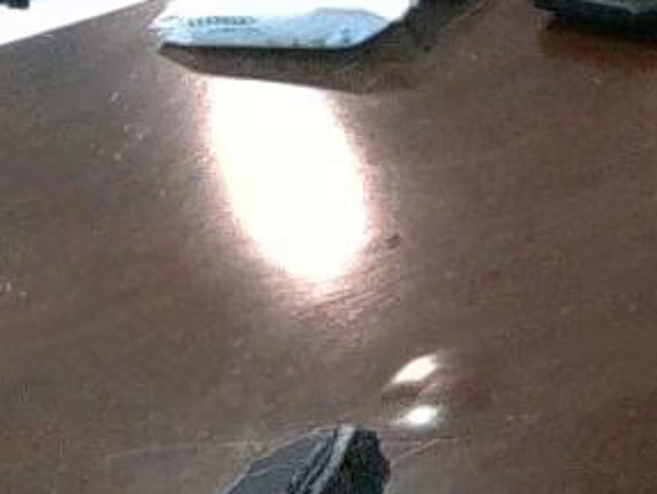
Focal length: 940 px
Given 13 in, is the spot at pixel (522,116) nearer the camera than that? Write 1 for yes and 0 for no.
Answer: 0
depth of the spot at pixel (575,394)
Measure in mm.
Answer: 316 mm.
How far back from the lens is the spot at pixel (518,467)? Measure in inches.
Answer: 11.8 in.
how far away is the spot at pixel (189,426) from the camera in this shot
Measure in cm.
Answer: 35.0 cm.
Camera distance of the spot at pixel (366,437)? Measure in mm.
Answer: 108 mm.
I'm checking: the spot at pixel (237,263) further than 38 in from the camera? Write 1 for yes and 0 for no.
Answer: 0
